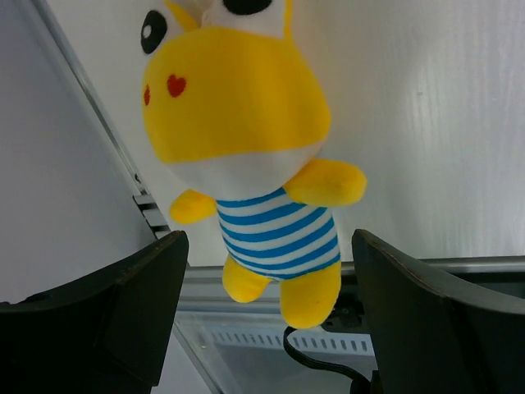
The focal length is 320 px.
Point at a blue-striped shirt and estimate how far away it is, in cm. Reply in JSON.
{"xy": [277, 237], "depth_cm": 18.9}
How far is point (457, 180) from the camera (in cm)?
21.6
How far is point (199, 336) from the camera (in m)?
0.417
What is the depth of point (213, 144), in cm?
15.0
